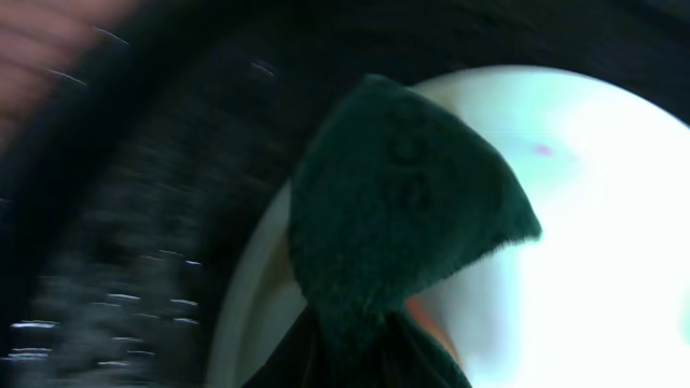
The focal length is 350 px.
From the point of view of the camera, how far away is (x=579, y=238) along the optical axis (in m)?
0.12

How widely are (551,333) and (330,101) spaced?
0.352 ft

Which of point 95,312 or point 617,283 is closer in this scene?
point 95,312

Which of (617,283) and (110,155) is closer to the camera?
(110,155)

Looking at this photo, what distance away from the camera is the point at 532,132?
12.2 centimetres

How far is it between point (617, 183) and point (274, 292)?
126mm

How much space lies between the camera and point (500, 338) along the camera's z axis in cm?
11.5

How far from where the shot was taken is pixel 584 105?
0.12 meters

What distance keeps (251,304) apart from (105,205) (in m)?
0.05

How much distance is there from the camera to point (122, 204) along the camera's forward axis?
0.10 m

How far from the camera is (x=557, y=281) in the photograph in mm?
119

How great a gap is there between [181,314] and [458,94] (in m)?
0.11

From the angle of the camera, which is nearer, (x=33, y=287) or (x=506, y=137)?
(x=33, y=287)

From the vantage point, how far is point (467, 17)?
0.415 ft

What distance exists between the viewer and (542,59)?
0.429ft

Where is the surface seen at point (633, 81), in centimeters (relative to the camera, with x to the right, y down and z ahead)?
(11.3, -4.5, 13.7)

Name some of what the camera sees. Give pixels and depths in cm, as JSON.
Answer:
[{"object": "green sponge", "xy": [399, 217], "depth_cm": 7.8}]

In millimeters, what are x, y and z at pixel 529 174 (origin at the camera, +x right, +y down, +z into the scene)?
(64, -7, 122)
